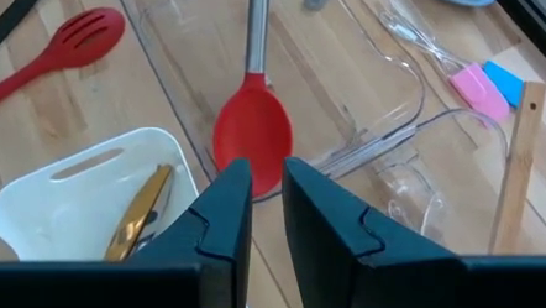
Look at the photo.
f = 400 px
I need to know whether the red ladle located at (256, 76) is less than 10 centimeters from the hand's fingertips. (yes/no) No.
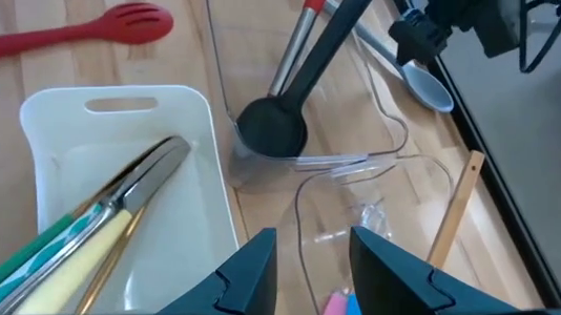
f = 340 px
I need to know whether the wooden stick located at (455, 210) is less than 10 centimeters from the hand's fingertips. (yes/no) No.
